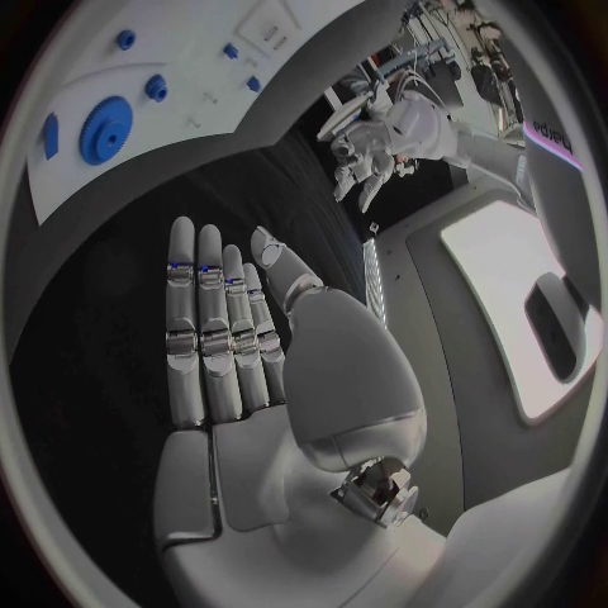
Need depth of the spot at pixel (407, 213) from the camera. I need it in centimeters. About 253.0 centimeters.
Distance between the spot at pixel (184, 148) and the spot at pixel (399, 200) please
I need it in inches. Somewhere around 124.6 inches.
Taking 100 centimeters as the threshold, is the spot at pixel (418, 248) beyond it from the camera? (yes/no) Yes
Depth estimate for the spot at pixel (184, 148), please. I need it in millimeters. It's roughly 223 millimeters from the lens.
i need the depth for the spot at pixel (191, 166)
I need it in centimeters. About 28.9 centimeters from the camera.
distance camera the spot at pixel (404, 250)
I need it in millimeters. It's roughly 2201 millimeters from the lens.
